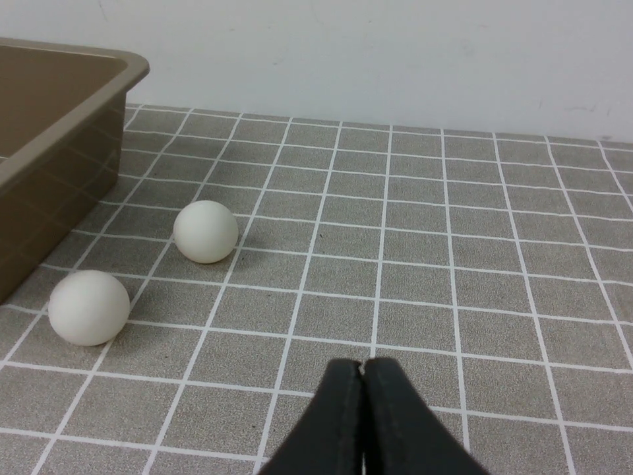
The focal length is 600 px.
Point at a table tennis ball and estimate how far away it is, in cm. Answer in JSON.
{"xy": [89, 305], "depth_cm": 30.9}
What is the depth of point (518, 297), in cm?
37.4
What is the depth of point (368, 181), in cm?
48.9
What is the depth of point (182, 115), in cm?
57.8
